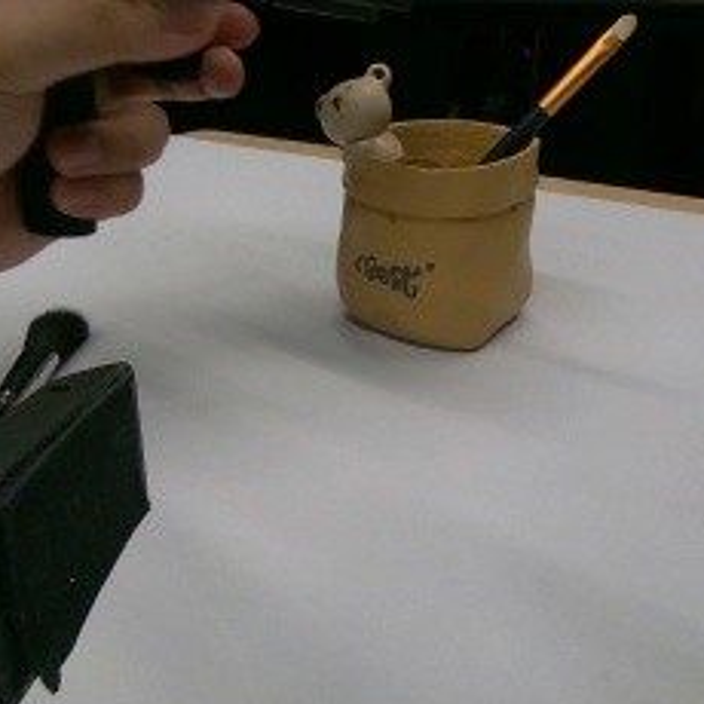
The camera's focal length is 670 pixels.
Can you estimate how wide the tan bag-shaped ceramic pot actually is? roughly 3.1 inches
